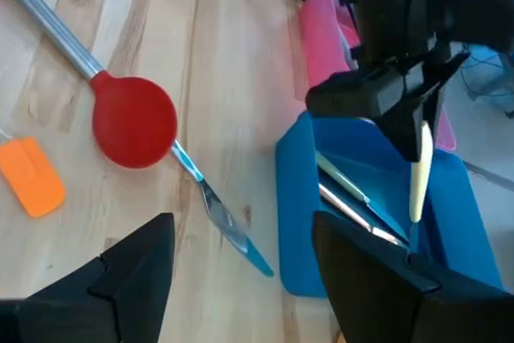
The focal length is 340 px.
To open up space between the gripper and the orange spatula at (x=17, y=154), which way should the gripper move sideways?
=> right
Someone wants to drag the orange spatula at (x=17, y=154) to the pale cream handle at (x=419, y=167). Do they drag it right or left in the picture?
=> right
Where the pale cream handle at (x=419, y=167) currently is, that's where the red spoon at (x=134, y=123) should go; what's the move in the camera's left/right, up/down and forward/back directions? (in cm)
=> right: 23.8; down: 3.5; forward: 1.3
